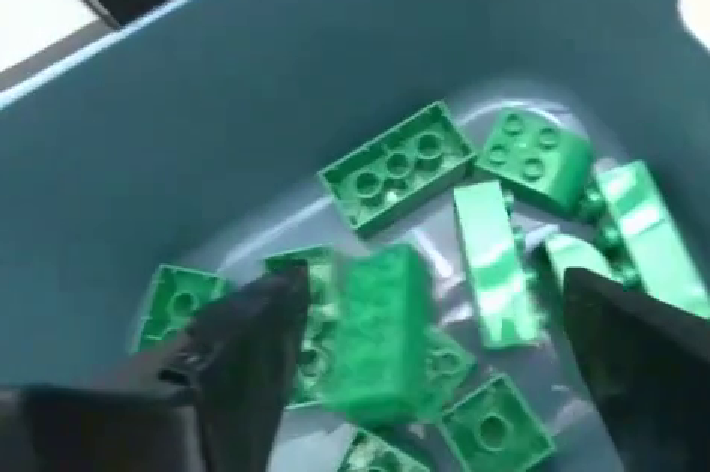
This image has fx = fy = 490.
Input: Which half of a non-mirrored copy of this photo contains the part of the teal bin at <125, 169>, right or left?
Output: left
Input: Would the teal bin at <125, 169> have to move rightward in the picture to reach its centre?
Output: yes
